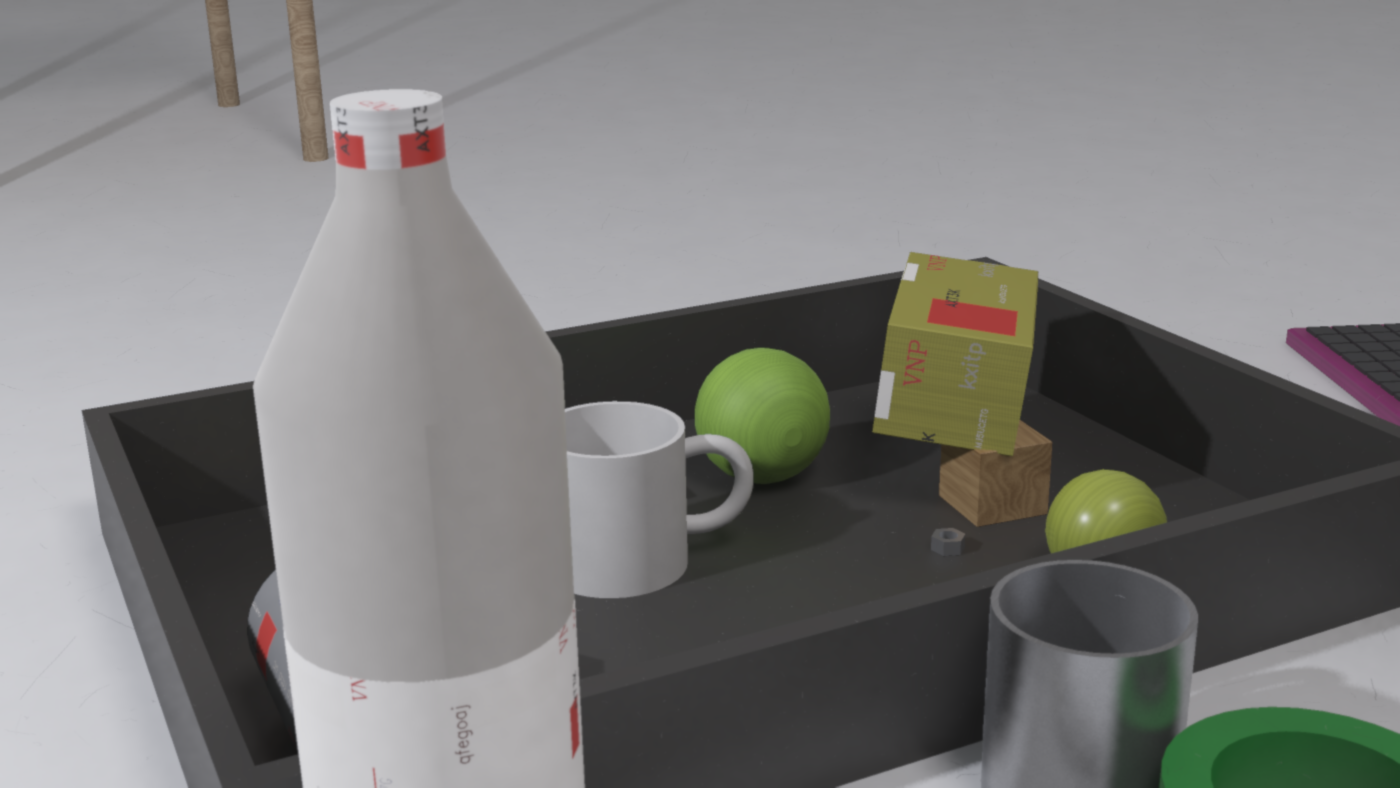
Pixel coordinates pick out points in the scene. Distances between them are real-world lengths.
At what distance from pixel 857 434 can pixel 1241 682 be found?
13.01 inches

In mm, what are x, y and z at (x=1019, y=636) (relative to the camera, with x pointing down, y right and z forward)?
(92, 121, 607)

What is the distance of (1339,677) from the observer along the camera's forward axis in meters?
0.736

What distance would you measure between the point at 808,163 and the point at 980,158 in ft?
0.614

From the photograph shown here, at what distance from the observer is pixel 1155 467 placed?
95.3cm

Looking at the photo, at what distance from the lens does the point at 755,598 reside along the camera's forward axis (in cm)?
81.0

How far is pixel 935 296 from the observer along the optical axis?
89.4 centimetres

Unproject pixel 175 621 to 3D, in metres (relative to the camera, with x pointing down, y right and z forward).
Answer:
(0.092, -0.213, 0.651)

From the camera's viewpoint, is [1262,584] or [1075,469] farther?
[1075,469]

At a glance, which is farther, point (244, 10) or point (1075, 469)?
point (244, 10)

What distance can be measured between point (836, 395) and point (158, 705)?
0.501 meters

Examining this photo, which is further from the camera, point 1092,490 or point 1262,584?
point 1092,490

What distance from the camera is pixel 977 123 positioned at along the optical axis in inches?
75.07

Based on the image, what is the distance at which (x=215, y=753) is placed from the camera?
561mm

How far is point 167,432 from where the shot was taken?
0.886 meters

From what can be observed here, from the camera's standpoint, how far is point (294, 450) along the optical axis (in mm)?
435

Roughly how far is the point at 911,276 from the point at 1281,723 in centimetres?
37.5
